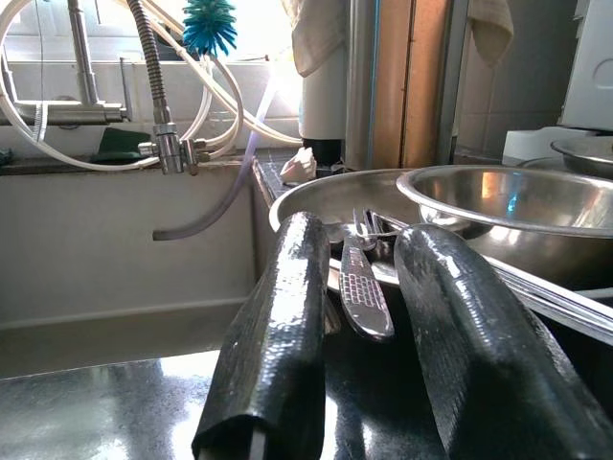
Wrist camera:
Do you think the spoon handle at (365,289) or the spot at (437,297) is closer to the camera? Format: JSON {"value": "spot at (437,297)"}
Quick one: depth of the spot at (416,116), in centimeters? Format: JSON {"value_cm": 37.6}
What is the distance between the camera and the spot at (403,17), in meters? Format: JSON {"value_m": 0.349}
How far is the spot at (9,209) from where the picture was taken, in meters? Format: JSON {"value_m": 0.481}
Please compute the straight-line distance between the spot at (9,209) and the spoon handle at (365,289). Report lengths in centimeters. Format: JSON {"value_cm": 54.1}
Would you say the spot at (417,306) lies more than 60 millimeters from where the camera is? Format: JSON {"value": true}
